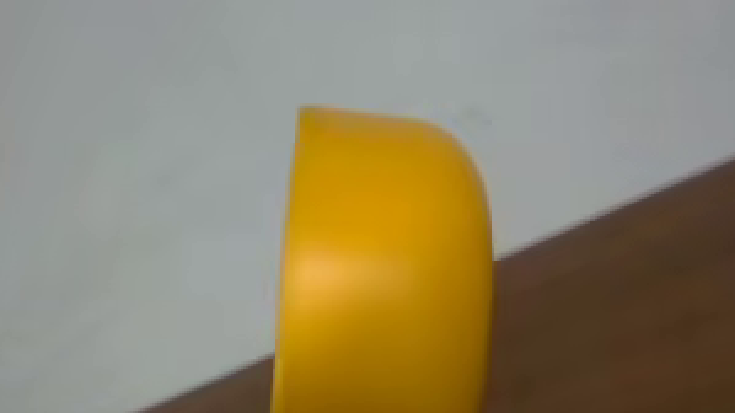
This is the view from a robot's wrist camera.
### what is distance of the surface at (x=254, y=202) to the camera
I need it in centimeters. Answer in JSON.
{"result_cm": 51}

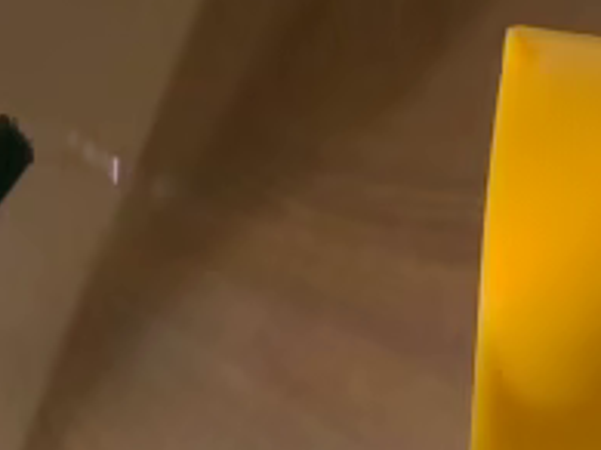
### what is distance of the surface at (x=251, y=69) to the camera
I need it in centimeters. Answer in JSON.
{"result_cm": 76}

